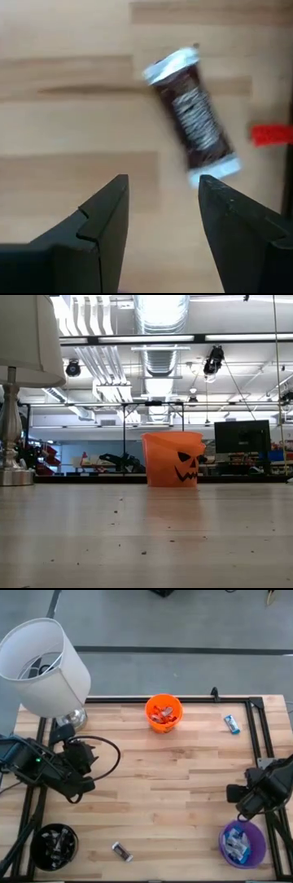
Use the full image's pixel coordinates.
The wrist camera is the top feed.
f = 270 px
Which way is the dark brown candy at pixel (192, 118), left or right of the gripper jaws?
right
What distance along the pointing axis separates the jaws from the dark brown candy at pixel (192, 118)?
about 2.1 in
